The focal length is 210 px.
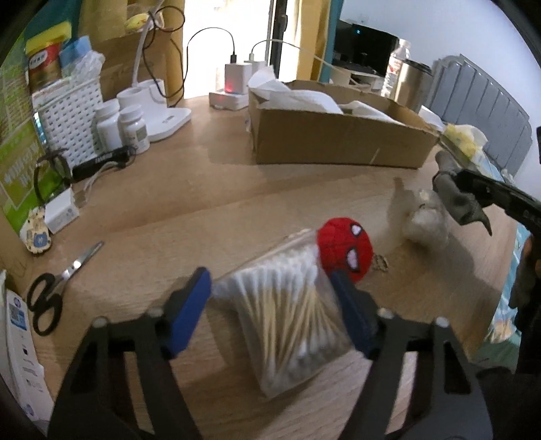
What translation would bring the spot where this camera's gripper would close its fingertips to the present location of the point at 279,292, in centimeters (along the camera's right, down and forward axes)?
(0.5, 0.2, -3.0)

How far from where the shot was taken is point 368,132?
193mm

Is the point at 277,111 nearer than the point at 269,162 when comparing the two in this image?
Yes

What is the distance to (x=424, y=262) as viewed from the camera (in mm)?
153

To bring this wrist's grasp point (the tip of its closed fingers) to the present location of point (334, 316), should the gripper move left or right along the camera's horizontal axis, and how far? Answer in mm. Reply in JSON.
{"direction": "right", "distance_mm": 34}

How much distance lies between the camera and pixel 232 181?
0.653 feet

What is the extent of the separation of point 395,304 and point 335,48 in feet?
6.019

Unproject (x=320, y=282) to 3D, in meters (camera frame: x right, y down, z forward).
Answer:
(0.027, 0.034, 0.105)

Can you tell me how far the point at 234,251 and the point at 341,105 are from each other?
0.268m

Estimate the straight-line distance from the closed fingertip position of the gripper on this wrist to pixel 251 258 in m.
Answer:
0.022

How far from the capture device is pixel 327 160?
0.746 ft

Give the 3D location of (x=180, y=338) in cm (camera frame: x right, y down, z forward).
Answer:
(-3.5, 4.7, 6.6)

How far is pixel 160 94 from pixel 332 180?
0.930 feet

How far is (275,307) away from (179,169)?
17.8cm

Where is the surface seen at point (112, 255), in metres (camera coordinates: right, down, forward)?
(-0.128, 0.029, 0.132)

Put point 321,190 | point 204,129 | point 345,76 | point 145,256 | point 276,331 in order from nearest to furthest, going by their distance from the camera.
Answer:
point 276,331 → point 145,256 → point 321,190 → point 204,129 → point 345,76

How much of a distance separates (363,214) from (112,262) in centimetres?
22.7

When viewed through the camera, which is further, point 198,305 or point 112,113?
point 112,113

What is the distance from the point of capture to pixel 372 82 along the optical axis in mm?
1290

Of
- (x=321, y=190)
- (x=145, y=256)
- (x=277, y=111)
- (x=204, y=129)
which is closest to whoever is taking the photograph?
(x=145, y=256)

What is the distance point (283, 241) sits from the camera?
144 mm

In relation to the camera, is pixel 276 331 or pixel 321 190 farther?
pixel 321 190

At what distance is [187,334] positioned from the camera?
0.073 m

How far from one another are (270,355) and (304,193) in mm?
149

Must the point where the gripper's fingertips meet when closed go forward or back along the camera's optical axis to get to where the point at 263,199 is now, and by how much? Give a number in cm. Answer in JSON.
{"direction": "forward", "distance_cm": 5.6}

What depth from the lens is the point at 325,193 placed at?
0.199m

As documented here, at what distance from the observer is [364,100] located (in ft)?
0.914
